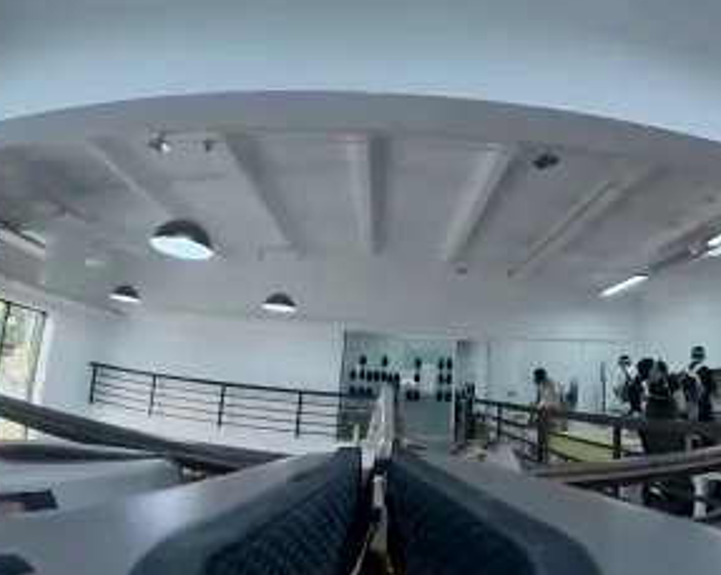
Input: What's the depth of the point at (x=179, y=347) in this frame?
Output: about 6.90 meters
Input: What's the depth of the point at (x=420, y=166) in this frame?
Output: about 4.34 meters
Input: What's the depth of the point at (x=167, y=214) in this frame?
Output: about 5.50 meters
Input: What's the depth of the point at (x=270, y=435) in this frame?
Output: about 6.75 meters
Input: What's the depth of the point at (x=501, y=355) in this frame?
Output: about 6.31 meters
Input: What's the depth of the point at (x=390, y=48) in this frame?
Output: about 1.27 meters
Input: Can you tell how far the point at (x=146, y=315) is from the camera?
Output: about 6.99 meters
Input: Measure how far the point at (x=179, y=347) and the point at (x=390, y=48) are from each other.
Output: about 6.99 meters
